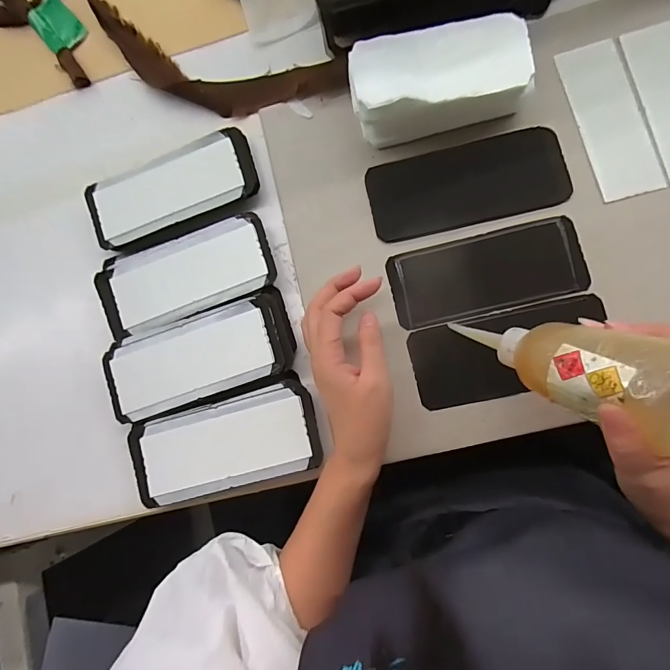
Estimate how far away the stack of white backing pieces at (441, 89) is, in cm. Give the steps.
Edge pixels: (351, 99), (534, 59)
Real size ≈ 16.6 cm
Size in pixels = sqrt((534 - 351)^2 + (99 - 59)^2) = 187 px
Focal length ≈ 410 px
Depth = focal length * real size / size in pixels = 410 * 16.6 / 187 = 36.4 cm
